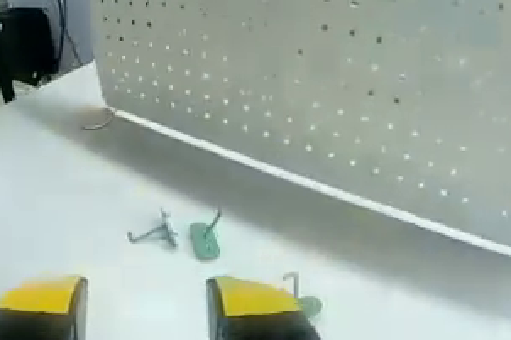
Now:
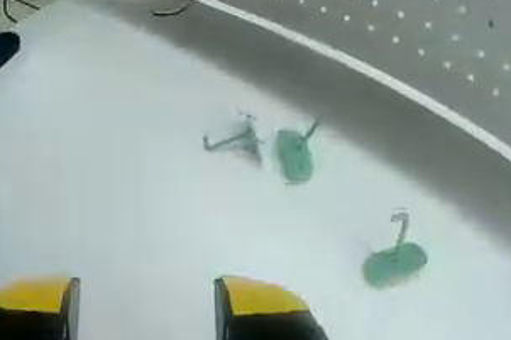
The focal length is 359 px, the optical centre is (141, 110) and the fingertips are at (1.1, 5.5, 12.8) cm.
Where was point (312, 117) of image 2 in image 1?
[215, 209]
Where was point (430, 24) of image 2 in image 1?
[315, 126]
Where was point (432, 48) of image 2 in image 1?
[317, 144]
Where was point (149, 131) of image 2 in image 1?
[82, 229]
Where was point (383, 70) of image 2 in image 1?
[272, 164]
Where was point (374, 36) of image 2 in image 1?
[268, 140]
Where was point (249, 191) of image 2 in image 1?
[168, 272]
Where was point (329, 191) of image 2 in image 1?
[233, 265]
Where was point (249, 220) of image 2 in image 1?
[168, 294]
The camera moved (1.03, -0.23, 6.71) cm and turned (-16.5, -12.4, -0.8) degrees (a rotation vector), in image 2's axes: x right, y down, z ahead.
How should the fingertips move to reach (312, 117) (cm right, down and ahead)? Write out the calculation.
In image 1: (215, 209)
Lens distortion: too large to triangulate
Estimated depth ≈ 27.4 cm
Right of the camera ≈ 14.1 cm
Down from the camera ≈ 0.5 cm
From the fingertips = (right, down, depth) - fingertips = (14.1, 0.5, 27.4) - (1.1, 5.5, 12.8) = (13.0, -5.0, 14.6) cm
Is that point where the fingertips would close? no
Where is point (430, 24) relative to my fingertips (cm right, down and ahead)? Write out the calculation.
In image 1: (315, 126)
Lens distortion: too large to triangulate
Estimated depth ≈ 20.8 cm
Right of the camera ≈ 22.7 cm
Down from the camera ≈ -6.8 cm
From the fingertips = (right, down, depth) - fingertips = (22.7, -6.8, 20.8) - (1.1, 5.5, 12.8) = (21.6, -12.3, 8.0) cm
Is that point where the fingertips would close? no
